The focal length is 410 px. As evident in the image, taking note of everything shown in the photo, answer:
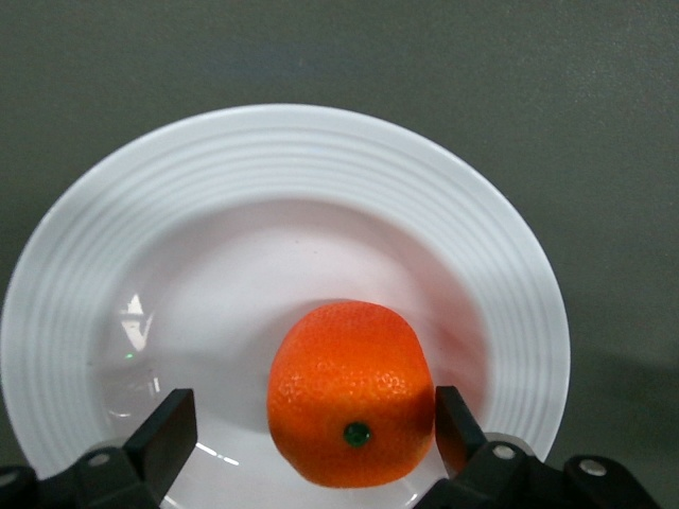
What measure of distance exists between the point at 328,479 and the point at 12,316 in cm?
13.6

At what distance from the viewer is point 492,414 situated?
0.575 ft

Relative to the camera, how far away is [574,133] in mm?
166

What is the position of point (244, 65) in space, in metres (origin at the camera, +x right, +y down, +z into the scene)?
(-0.038, -0.074, 0.157)

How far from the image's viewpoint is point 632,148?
0.169 m

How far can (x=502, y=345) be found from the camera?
16.8 centimetres

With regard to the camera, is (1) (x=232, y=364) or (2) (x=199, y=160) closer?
(2) (x=199, y=160)

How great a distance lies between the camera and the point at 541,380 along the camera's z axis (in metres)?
0.171

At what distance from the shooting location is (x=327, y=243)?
16.8 cm

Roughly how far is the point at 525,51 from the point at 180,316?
177mm

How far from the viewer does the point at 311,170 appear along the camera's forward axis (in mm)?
151

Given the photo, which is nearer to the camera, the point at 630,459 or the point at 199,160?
the point at 199,160

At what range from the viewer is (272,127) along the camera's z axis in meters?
0.145

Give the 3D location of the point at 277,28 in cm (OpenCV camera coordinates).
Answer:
(-2.5, -8.7, 15.4)

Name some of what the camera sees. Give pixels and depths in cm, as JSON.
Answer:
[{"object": "orange", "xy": [350, 408], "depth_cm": 13.2}, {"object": "pale plate", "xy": [296, 158], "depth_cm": 15.0}]

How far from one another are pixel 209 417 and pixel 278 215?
0.102m

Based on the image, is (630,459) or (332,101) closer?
(332,101)

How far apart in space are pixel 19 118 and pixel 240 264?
0.334 ft
